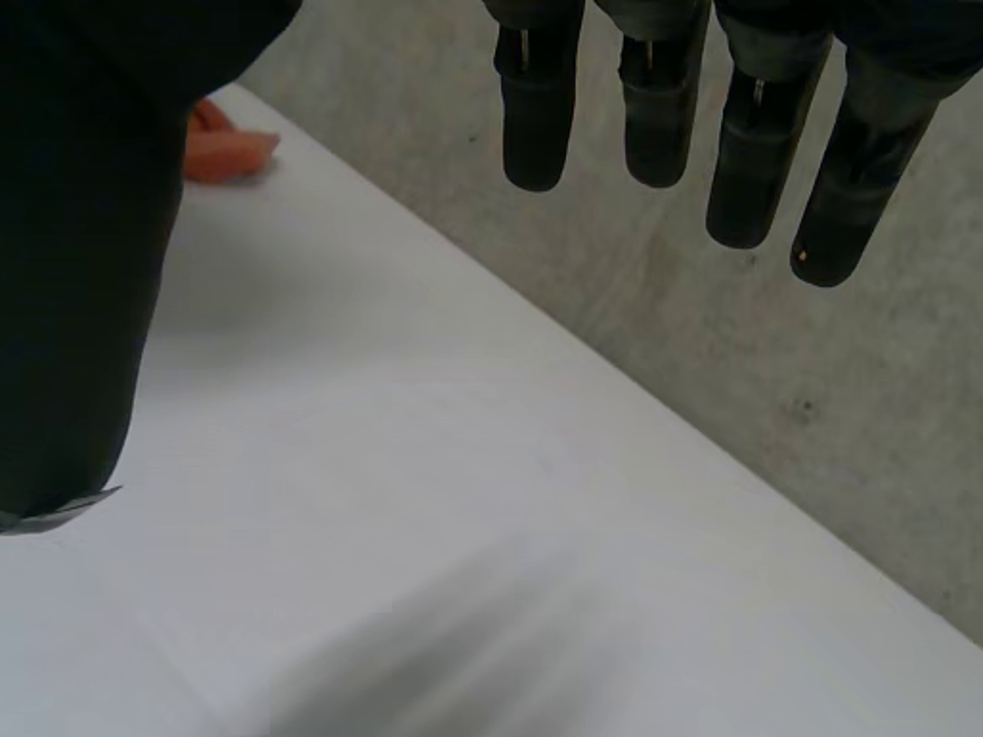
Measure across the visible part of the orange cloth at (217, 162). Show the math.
Actual size ≈ 5.5 cm
Opposite edges: (207, 185), (236, 126)
Size in the image = √((236 - 207)² + (185 - 126)²) = 66 px
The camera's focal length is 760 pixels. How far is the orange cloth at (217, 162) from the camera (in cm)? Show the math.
Distance from the camera = focal length × actual size / size in the image = 760 × 5.5 / 66 = 63.3 cm
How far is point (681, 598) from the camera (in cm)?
45.3
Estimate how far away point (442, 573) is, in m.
0.365
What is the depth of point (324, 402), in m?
0.431
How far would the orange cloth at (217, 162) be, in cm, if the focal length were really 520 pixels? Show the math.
Distance from the camera = focal length × actual size / size in the image = 520 × 5.5 / 66 = 43.3 cm
